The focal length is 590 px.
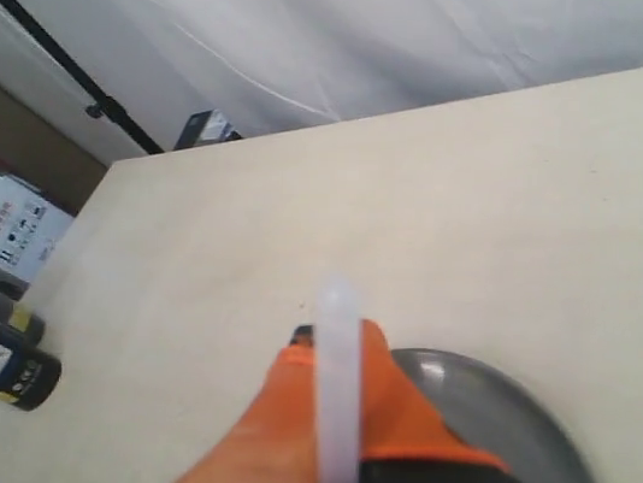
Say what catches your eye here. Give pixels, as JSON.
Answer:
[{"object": "stick", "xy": [336, 413]}]

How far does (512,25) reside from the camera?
21.98 inches

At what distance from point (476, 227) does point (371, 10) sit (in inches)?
10.48

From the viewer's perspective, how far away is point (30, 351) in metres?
0.663

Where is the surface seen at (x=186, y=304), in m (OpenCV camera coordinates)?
(-0.143, 0.066, 0.635)

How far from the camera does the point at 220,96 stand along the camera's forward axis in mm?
809

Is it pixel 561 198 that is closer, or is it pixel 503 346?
pixel 503 346

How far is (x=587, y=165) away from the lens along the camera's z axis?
45.0 centimetres

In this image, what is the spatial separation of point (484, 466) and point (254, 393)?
0.454 m

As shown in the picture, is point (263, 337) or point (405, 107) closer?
point (263, 337)

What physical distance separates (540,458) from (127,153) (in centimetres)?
161.9

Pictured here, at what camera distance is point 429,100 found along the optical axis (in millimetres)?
672

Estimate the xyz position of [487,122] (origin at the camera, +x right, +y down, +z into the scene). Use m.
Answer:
(0.151, -0.109, 0.537)

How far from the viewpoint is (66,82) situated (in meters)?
1.537

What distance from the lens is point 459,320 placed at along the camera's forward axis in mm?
435

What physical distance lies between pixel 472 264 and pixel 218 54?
44.3cm

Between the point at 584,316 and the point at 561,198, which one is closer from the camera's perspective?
the point at 584,316

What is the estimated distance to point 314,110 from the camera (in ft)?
2.492
